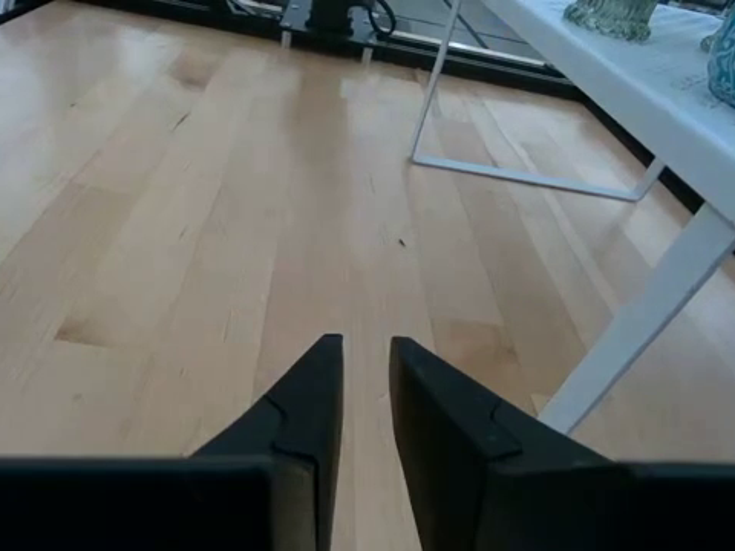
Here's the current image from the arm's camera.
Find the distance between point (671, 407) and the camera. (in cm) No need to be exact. 28 cm.
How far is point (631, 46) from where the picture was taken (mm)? 217 mm.
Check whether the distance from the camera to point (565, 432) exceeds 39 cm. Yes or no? No.
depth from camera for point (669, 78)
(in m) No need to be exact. 0.18 m.
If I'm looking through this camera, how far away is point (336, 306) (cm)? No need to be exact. 28 cm.
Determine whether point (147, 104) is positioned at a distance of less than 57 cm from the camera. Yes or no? Yes.
